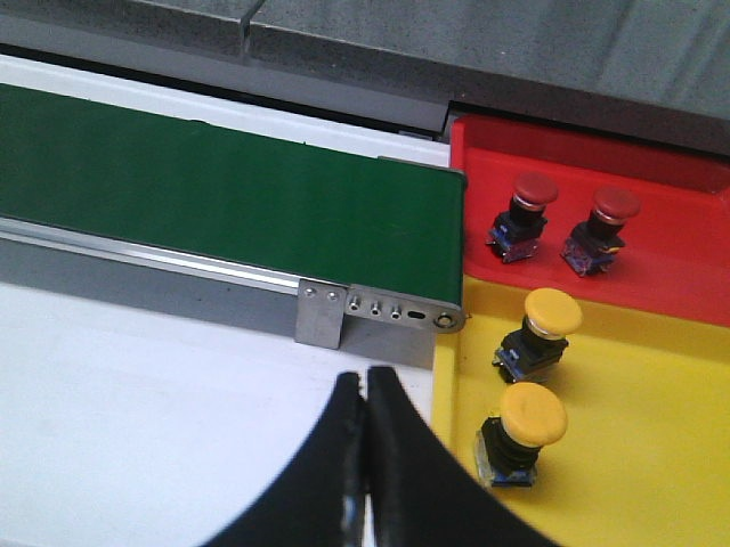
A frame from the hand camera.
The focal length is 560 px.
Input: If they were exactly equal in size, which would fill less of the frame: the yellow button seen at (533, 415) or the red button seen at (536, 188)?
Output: the red button
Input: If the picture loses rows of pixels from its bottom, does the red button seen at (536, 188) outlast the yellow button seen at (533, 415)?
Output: yes
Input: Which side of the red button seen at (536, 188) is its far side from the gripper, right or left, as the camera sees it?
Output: right
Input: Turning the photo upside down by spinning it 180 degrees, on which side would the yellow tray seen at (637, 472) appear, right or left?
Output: left
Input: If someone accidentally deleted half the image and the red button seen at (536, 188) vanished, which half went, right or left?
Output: right
